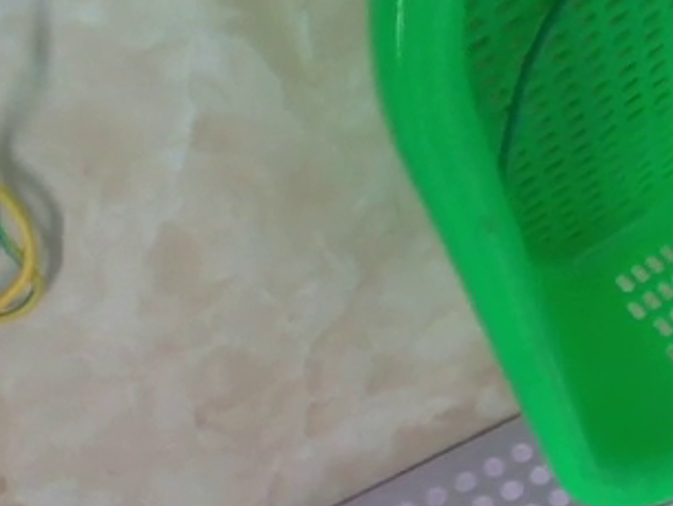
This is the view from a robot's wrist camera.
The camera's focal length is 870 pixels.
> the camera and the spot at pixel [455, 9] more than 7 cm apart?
Yes
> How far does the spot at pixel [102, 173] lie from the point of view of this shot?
24.8 cm
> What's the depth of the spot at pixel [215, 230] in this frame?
27.2 cm
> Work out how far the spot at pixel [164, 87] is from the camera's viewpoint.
24.2 cm
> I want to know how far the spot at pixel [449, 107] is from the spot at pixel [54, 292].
15.0 cm
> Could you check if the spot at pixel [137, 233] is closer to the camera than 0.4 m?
Yes
